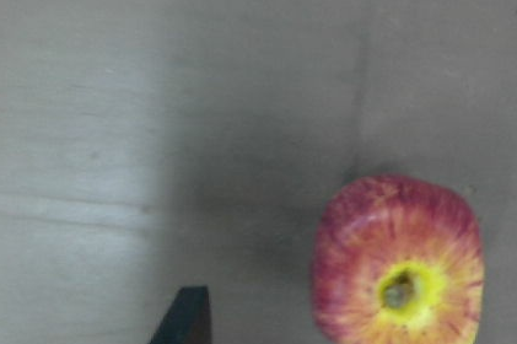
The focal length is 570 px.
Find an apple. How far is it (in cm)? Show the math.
Location: (397, 269)
Edges: (312, 278), (483, 278)
Span in the image = 483 - 312 = 171 px
Real span ≈ 5.5 cm
Depth = focal length × real span / span in the image = 570 × 5.5 / 171 = 18.3 cm
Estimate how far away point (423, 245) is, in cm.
18.1
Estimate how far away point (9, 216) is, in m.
0.238
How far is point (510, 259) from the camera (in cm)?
24.2
